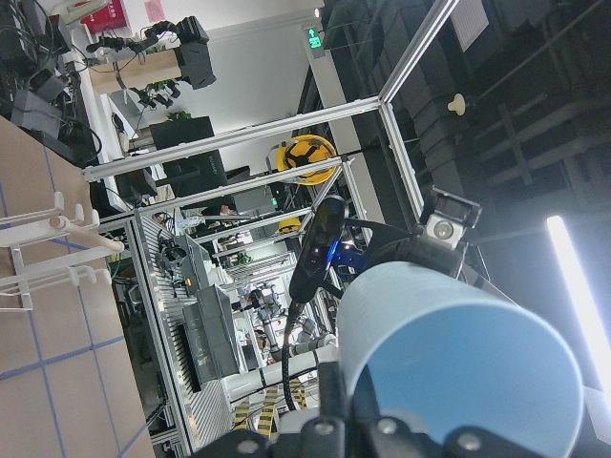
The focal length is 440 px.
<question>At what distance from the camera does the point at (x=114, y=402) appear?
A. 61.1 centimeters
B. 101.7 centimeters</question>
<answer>B</answer>
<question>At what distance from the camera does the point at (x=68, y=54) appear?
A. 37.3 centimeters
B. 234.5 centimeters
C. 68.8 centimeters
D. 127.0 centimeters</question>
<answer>D</answer>
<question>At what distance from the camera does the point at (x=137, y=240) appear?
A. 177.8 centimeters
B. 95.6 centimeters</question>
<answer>A</answer>
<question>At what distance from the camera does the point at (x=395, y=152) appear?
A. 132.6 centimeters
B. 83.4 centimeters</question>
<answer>A</answer>
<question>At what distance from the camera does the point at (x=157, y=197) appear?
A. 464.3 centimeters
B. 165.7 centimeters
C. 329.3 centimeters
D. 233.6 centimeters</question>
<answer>D</answer>
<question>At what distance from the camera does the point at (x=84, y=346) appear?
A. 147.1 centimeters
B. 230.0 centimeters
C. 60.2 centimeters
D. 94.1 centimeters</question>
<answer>D</answer>
